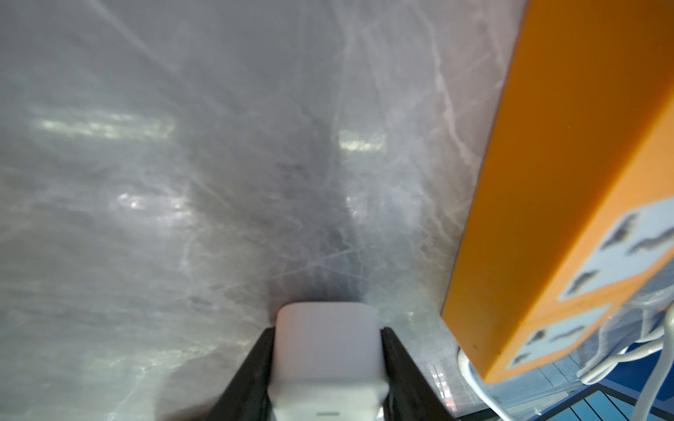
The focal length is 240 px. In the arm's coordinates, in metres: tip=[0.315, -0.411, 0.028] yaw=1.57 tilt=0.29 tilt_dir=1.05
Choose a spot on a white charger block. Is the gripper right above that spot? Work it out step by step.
White charger block: at (328, 382)
Where the gripper would land: (329, 340)
Offset right in the picture ≈ -0.005 m
Offset up in the picture ≈ 0.014 m, ignoring height (the point only appears below the landing spot because of the viewpoint)
Picture right, in the arm's axes = (cos(yaw), sin(yaw)) = (cos(1.57), sin(1.57)) = (0.001, 1.000)
Picture up, in the arm's axes = (-sin(yaw), cos(yaw)) = (-1.000, 0.001)
Move = offset right × picture right + offset up × picture up = -0.005 × (0.001, 1.000) + 0.014 × (-1.000, 0.001) = (-0.014, -0.005) m
Target = tip + move = (0.315, -0.411) + (-0.014, -0.005) = (0.301, -0.416) m
Distance to move = √((-0.014)² + (-0.005)²) = 0.015 m
Lined up (within 0.02 m)? 0.015 < 0.02, so yes
